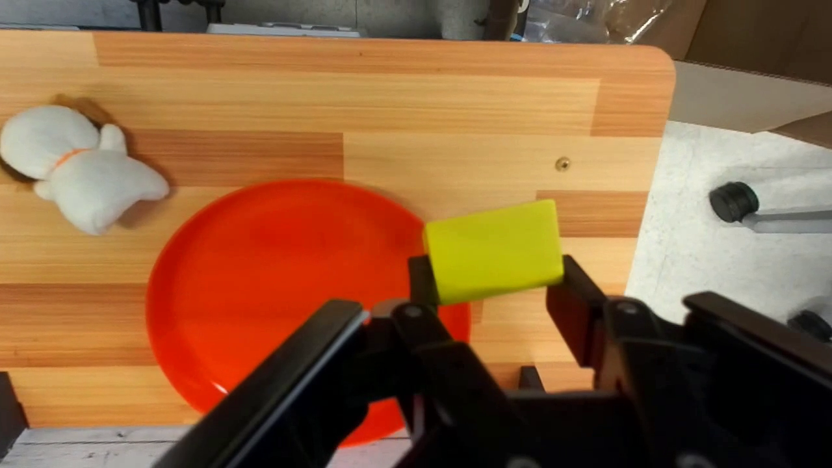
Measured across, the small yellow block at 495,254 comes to 2.6 cm.
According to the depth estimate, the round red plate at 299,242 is 26.1 cm from the camera.
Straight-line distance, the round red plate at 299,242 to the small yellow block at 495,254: 14.4 cm.
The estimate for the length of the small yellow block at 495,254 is 4.0 cm.
